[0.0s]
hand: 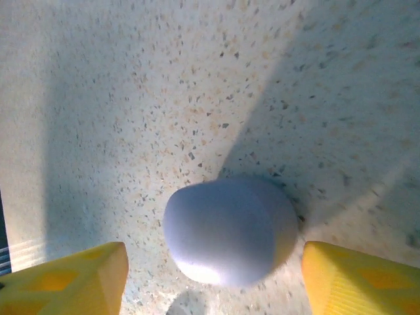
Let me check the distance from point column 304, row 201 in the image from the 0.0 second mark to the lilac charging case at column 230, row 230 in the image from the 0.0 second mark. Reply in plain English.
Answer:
The distance separating point column 304, row 201 in the image from the 0.0 second mark and the lilac charging case at column 230, row 230 in the image from the 0.0 second mark is roughly 1.3 in.
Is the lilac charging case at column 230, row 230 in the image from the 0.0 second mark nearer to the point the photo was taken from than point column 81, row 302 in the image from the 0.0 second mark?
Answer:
no
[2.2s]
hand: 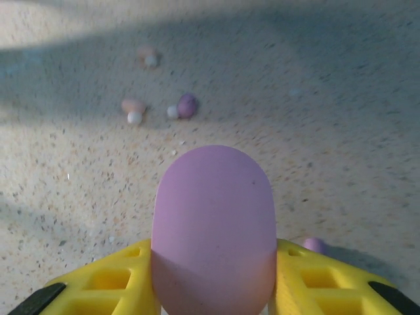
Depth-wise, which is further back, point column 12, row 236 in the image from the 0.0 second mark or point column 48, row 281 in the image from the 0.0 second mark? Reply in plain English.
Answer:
Checking point column 12, row 236 in the image from the 0.0 second mark against point column 48, row 281 in the image from the 0.0 second mark, the farther from the camera turns out to be point column 12, row 236 in the image from the 0.0 second mark.
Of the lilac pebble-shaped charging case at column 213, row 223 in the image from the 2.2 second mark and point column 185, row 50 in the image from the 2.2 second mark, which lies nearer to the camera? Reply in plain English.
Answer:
Looking at the lilac pebble-shaped charging case at column 213, row 223 in the image from the 2.2 second mark and point column 185, row 50 in the image from the 2.2 second mark, the camera sits closer to the lilac pebble-shaped charging case at column 213, row 223 in the image from the 2.2 second mark.
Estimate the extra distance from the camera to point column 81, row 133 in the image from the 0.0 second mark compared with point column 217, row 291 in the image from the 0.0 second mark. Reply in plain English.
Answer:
Seen from the camera, point column 81, row 133 in the image from the 0.0 second mark lies further off than point column 217, row 291 in the image from the 0.0 second mark by about 3.7 in.
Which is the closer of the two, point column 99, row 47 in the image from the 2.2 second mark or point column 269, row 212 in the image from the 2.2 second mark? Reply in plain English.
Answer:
Of point column 99, row 47 in the image from the 2.2 second mark and point column 269, row 212 in the image from the 2.2 second mark, the one in front from the camera's view is point column 269, row 212 in the image from the 2.2 second mark.
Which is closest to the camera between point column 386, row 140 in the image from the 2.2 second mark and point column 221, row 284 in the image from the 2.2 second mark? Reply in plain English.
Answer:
When point column 386, row 140 in the image from the 2.2 second mark and point column 221, row 284 in the image from the 2.2 second mark are compared by distance to the camera, the closer is point column 221, row 284 in the image from the 2.2 second mark.
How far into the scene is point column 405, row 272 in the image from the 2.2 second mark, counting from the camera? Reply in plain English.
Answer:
Point column 405, row 272 in the image from the 2.2 second mark appears at a camera distance of 6.3 in.
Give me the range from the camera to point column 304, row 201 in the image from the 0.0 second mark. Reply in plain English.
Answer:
The image puts point column 304, row 201 in the image from the 0.0 second mark at a depth of 3.9 in.
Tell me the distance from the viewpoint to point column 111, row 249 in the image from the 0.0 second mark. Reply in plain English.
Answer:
Point column 111, row 249 in the image from the 0.0 second mark appears at a camera distance of 3.2 in.
